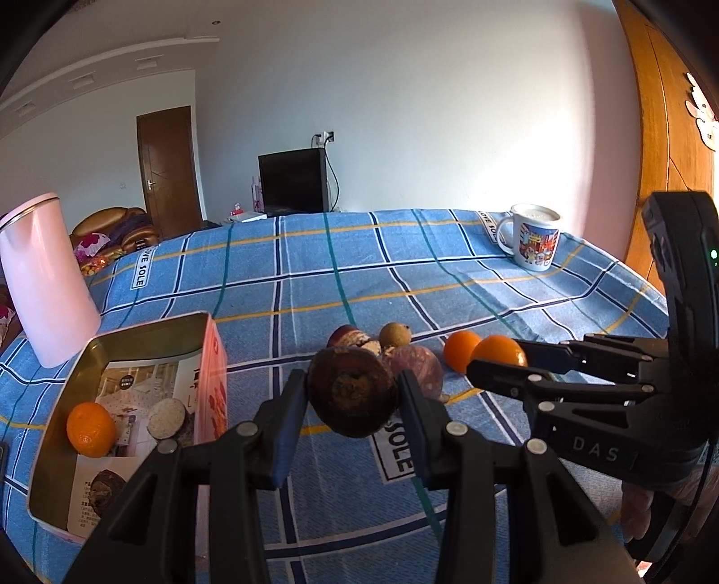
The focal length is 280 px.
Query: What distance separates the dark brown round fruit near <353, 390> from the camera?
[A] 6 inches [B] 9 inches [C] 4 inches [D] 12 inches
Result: [C] 4 inches
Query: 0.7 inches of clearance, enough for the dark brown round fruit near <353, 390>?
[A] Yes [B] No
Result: [B] No
